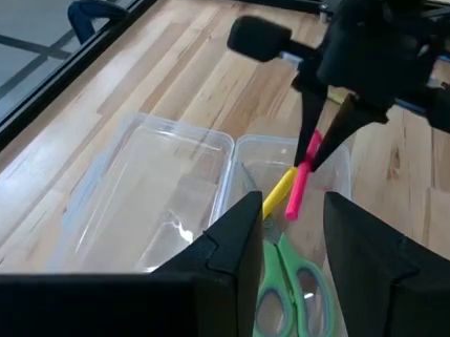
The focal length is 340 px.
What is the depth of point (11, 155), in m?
0.433
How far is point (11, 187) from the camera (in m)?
0.404
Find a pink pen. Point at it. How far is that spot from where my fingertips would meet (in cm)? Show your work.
Where the fingertips would meet: pixel (298, 210), depth: about 11.0 cm
Pink pen: pixel (304, 167), depth: about 29.8 cm
Forward = object depth - fingertip depth = 29.8 - 11.0 = 18.8 cm
Right of the fingertips: about 2.3 cm
Down from the fingertips: about -0.5 cm
Straight-line distance = sqrt(forward^2 + right^2 + down^2) = sqrt(18.8^2 + 2.3^2 + (-0.5)^2) = 18.9 cm
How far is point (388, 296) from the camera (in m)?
0.063
